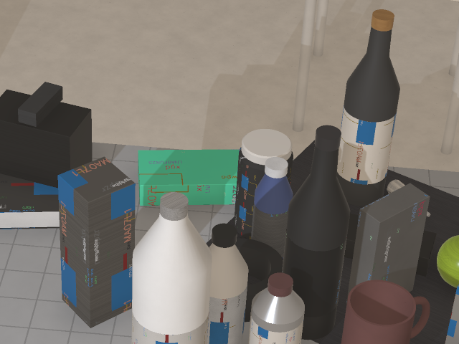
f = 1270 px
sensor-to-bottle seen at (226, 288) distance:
1.52 metres
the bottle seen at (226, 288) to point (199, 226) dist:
0.31 metres
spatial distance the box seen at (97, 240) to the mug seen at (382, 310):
0.37 metres
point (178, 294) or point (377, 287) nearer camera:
Point (178, 294)
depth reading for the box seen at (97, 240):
1.56 metres
